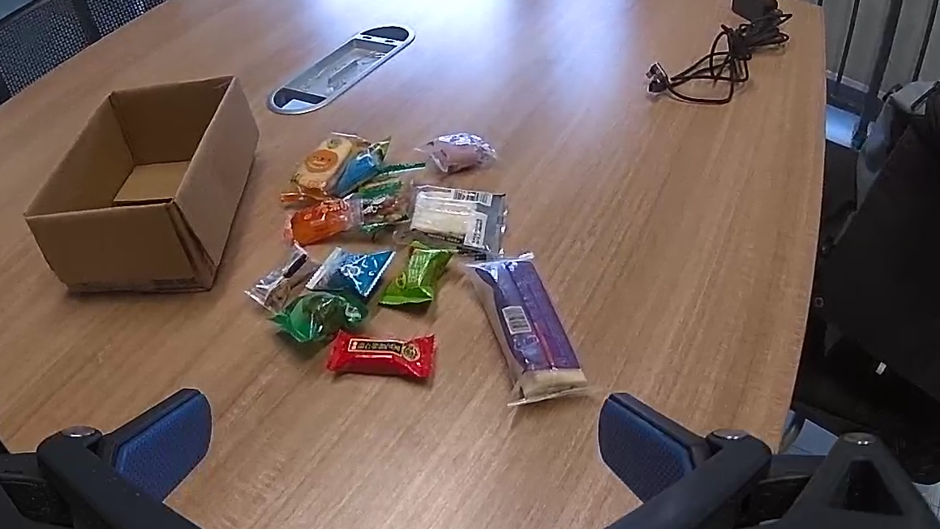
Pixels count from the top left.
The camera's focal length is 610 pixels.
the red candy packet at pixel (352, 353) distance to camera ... 16 inches
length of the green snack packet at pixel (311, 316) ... 2 inches
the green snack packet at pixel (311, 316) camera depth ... 16 inches
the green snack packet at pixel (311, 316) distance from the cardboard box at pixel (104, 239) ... 7 inches
